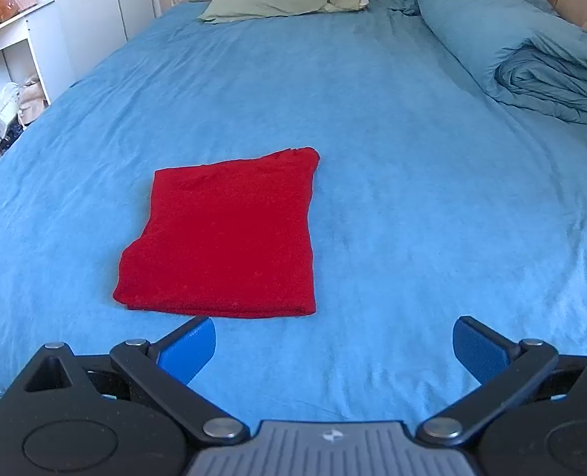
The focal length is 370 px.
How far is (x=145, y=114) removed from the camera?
0.777 metres

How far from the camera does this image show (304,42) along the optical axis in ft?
3.366

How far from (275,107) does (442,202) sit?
401 millimetres

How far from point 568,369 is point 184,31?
1.505m

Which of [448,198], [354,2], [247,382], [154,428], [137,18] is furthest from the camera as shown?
[137,18]

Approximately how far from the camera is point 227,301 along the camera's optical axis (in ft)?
1.354

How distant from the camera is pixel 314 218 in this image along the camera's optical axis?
19.61 inches

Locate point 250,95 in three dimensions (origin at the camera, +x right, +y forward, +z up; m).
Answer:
(-0.100, 0.784, 0.314)

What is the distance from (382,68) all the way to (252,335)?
2.445 ft

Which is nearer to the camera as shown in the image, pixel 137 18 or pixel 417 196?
pixel 417 196

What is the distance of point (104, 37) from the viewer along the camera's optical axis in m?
1.379

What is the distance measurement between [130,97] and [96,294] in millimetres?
628

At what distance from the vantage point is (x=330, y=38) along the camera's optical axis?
1.036 metres

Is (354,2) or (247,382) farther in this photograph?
(354,2)

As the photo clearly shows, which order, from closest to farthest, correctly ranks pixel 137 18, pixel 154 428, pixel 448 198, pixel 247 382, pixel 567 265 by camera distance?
1. pixel 154 428
2. pixel 247 382
3. pixel 567 265
4. pixel 448 198
5. pixel 137 18

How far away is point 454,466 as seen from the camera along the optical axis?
0.148 feet

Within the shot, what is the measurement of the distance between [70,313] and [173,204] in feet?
0.727

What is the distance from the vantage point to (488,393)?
0.063 m

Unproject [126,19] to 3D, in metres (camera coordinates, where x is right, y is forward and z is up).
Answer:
(-0.878, 1.517, 1.090)

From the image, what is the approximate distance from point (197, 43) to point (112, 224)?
87.8 centimetres

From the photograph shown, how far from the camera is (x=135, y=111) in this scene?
79.4 cm

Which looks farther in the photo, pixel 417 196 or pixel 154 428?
pixel 417 196

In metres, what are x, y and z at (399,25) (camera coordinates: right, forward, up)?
(0.353, 1.119, 0.750)
